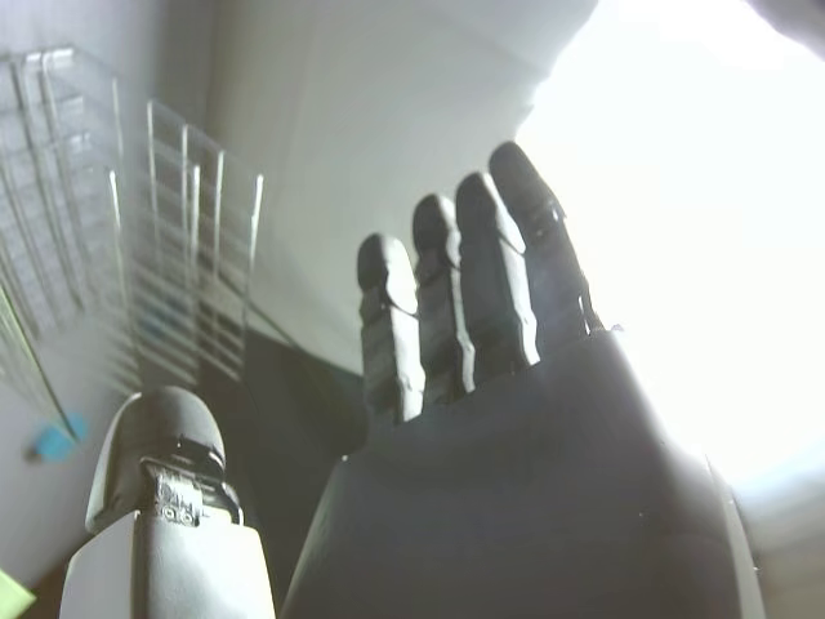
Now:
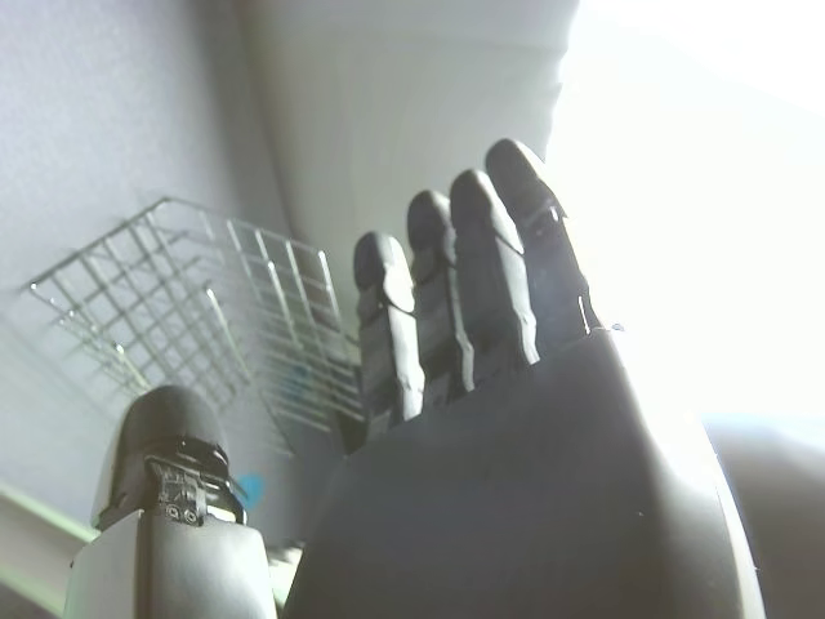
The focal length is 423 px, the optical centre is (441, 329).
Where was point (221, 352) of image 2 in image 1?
[79, 254]
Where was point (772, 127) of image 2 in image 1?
[687, 210]
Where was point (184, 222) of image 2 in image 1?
[88, 83]
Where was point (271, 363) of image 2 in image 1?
[136, 285]
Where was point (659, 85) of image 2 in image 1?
[616, 141]
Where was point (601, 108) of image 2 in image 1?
[563, 142]
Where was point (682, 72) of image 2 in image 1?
[637, 138]
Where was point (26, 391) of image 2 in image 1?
out of view
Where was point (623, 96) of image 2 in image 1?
[585, 138]
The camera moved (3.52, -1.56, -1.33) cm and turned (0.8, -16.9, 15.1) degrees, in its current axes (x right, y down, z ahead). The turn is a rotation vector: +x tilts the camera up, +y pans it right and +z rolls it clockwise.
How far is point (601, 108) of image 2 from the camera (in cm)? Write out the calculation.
Same point in image 1: (563, 142)
Lens distortion: small
Without the rotation = (563, 142) rotated by (-0.8, 16.9, -15.1) degrees = (650, 81)
Shift in x = 650 - 601 = 49 px
Pixels from centre = 650 - 441 = 209 px
Depth = (focal length * move right - pixels from centre * move ahead) / shift = (423 * 3.52 - 209 * (-1.33)) / 49 = (1488.96 - (-277.97)) / 49 = 1766.93 / 49 = 36.1 cm
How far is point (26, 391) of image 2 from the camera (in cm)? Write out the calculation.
Same point in image 1: out of view, so can't triangulate
Depth ≈ 30.6 cm
